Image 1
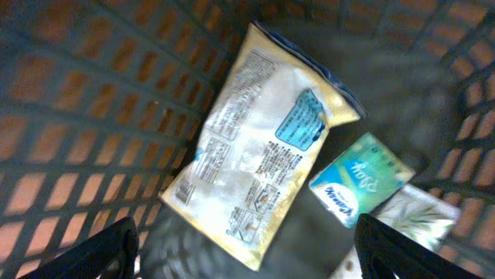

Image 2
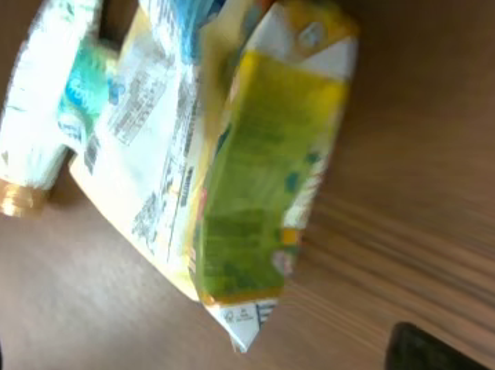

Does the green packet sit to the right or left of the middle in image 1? right
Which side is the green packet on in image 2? left
